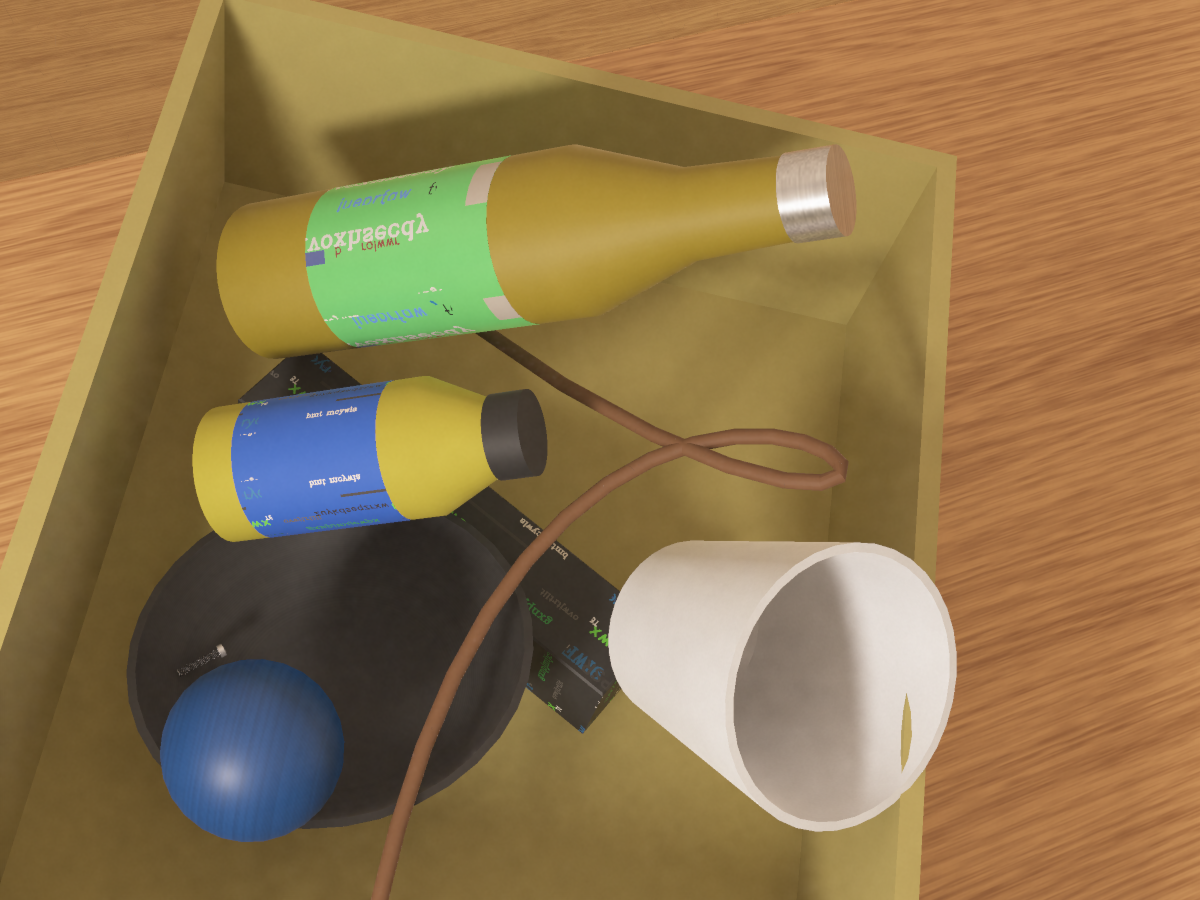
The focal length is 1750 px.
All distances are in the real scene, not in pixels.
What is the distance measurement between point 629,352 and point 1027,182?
0.236 metres

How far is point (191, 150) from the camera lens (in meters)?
0.669

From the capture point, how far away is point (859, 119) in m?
0.858

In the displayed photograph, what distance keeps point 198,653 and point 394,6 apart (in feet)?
4.873

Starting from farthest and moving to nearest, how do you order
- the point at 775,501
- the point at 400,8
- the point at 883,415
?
the point at 400,8, the point at 775,501, the point at 883,415

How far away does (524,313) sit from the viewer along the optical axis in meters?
0.607

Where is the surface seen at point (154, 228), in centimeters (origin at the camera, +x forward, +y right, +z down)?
(62.9, -16.0, -8.0)

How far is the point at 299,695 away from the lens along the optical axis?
53.9 cm

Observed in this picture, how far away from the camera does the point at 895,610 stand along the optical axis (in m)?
0.578

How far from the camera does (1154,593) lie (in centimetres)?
75.9

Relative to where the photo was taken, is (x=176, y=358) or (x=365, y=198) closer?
(x=365, y=198)

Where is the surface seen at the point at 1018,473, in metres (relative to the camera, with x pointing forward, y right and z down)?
(0.776, 0.185, 0.010)

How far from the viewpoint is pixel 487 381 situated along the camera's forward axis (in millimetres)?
744

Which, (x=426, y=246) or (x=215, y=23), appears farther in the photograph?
(x=215, y=23)

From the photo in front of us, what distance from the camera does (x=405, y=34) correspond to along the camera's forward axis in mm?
674

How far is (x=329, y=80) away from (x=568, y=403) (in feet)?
0.544

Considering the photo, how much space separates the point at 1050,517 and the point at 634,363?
7.67 inches

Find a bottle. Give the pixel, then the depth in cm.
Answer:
(506, 242), 59.1 cm
